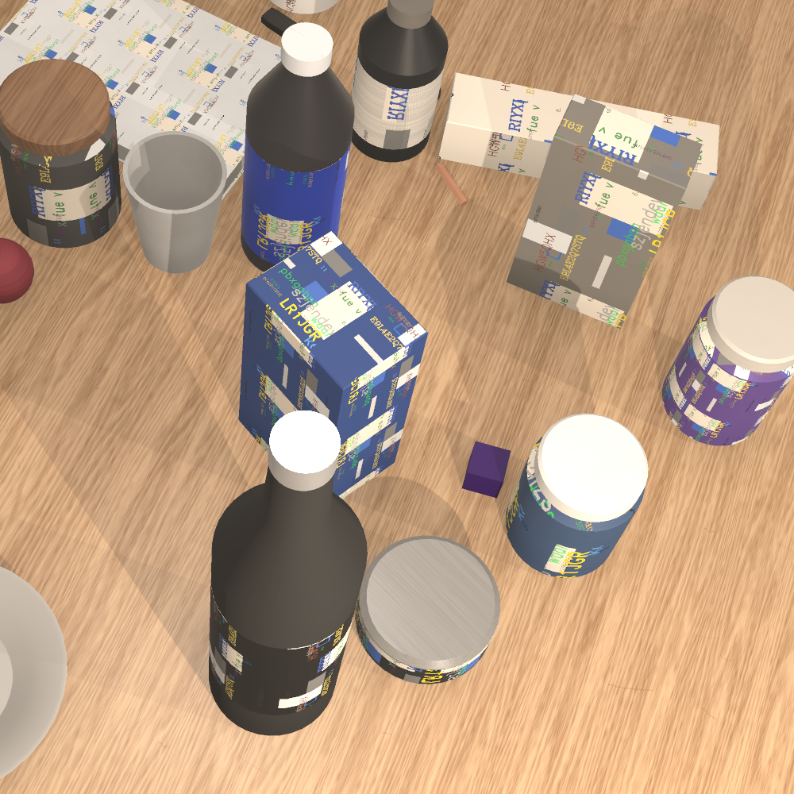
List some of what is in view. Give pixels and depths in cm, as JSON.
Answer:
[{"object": "box", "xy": [330, 356], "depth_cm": 81.7}, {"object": "jar", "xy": [733, 362], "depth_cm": 92.2}]

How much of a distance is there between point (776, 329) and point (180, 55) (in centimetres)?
47.2

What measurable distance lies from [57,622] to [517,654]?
0.905 ft

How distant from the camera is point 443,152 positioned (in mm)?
1090

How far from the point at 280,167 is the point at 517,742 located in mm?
377

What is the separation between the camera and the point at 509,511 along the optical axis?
94.3 centimetres

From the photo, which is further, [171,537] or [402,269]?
[402,269]

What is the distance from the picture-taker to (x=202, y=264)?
1029 millimetres

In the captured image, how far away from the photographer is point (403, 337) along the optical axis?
0.83 meters

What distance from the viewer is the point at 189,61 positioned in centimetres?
108.9

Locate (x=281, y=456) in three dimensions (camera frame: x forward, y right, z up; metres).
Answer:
(0.629, -0.048, -0.025)

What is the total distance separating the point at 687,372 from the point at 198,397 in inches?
12.46

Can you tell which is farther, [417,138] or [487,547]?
[417,138]

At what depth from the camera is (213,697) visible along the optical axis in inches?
34.70

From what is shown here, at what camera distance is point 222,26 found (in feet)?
3.64

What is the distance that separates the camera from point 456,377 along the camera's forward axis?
1.01 meters

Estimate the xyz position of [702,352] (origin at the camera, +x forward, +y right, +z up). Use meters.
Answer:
(0.938, 0.190, 0.028)

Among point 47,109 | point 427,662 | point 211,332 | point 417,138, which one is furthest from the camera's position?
point 417,138
